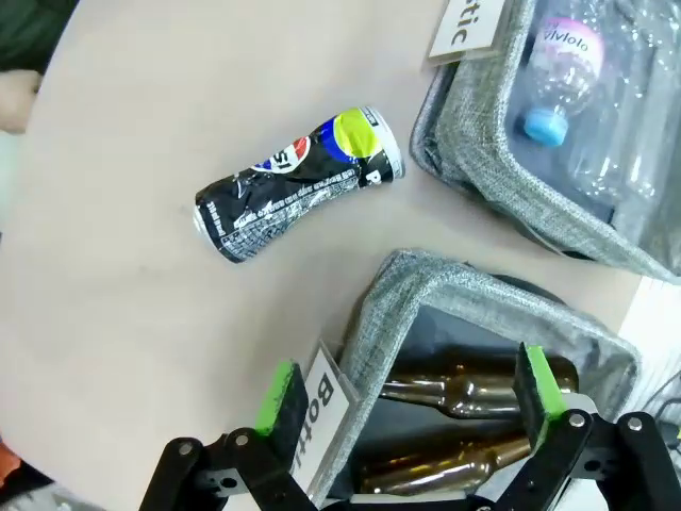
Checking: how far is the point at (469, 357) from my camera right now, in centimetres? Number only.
28.0

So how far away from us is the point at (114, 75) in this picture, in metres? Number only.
0.247

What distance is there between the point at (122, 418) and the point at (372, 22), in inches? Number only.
16.1

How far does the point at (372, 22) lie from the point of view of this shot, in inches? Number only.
10.0

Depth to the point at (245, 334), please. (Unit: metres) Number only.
0.296

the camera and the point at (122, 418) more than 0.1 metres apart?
yes

